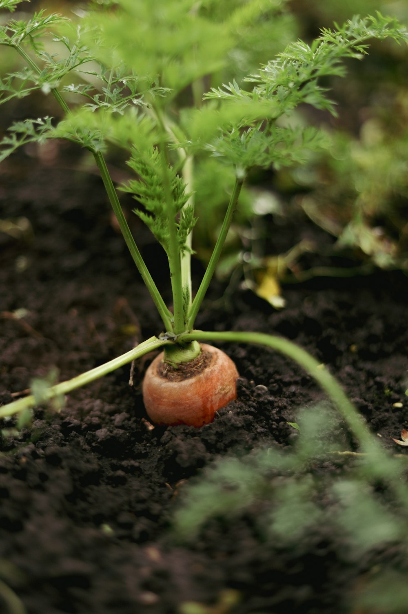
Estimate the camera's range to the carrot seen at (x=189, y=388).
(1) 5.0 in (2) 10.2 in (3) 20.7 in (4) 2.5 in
(2) 10.2 in
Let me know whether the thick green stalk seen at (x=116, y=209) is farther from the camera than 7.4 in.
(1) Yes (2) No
(1) Yes
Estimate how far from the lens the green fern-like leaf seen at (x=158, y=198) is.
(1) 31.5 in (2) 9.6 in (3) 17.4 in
(2) 9.6 in
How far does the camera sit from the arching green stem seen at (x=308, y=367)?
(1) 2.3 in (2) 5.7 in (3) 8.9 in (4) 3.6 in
(3) 8.9 in
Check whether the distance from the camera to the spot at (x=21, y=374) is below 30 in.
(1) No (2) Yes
(2) Yes
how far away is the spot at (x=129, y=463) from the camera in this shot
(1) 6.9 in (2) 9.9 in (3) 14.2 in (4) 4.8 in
(2) 9.9 in
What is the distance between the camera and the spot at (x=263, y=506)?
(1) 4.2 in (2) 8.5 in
(2) 8.5 in
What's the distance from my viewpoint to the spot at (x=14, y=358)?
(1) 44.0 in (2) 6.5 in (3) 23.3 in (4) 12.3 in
(4) 12.3 in
